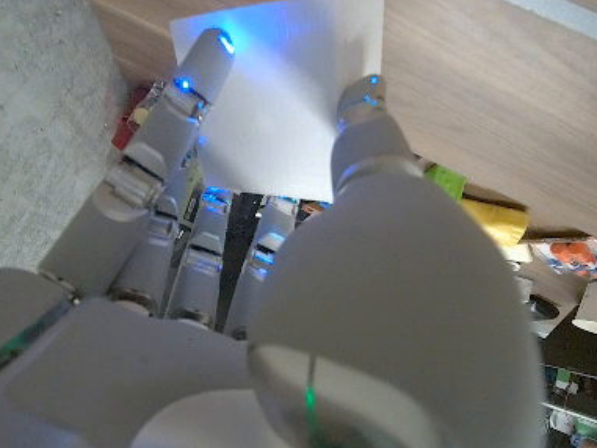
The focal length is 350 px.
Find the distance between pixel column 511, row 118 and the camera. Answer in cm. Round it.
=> roughly 44cm
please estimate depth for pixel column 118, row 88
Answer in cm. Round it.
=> roughly 77cm
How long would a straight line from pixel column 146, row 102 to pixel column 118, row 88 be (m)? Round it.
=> roughly 0.12m
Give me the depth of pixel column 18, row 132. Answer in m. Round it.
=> roughly 0.50m
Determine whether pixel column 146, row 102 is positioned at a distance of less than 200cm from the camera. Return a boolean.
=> true
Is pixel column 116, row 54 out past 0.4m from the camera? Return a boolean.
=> true
